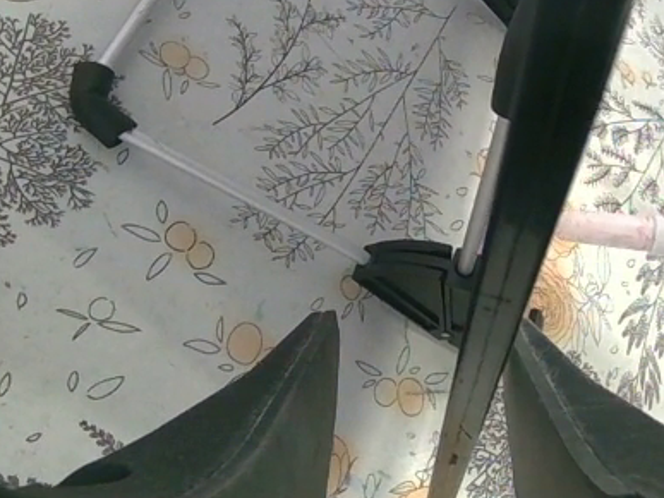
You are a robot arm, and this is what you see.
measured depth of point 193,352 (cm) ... 21.6
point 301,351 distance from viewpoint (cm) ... 12.0
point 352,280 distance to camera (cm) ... 24.2
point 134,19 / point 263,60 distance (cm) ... 4.6
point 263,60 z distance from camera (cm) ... 25.9
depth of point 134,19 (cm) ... 22.9
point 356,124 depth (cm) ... 27.1
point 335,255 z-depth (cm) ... 24.9
